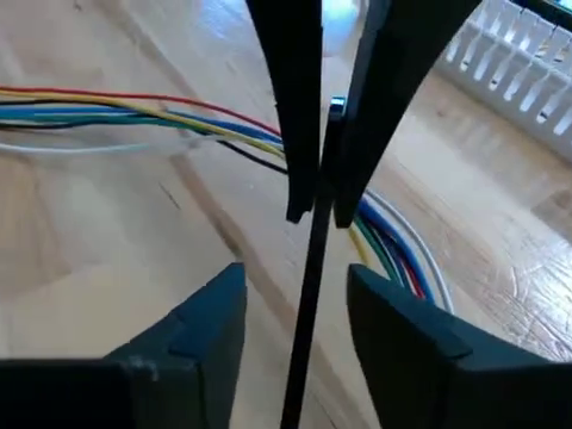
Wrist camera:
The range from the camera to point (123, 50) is 255 mm.
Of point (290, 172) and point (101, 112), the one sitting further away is point (101, 112).
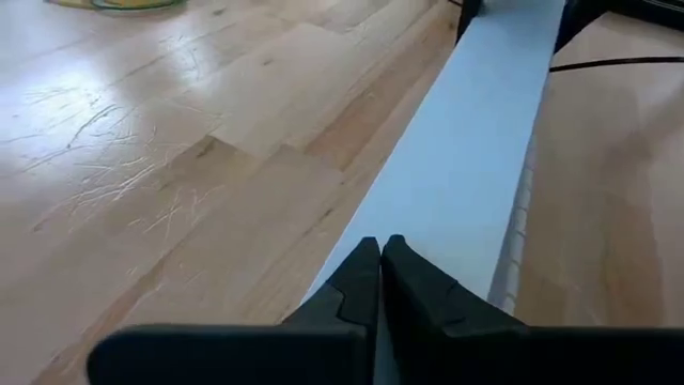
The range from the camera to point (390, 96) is 266 mm.
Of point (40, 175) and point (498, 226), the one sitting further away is point (40, 175).
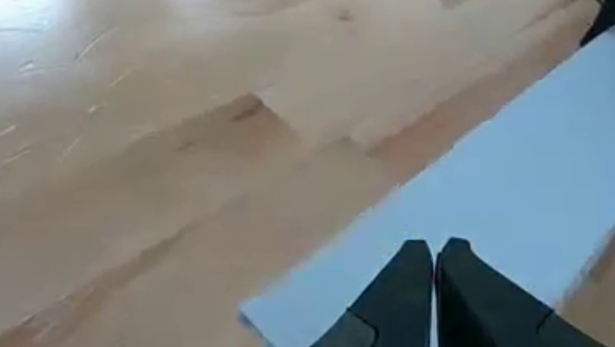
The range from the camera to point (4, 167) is 209 mm.
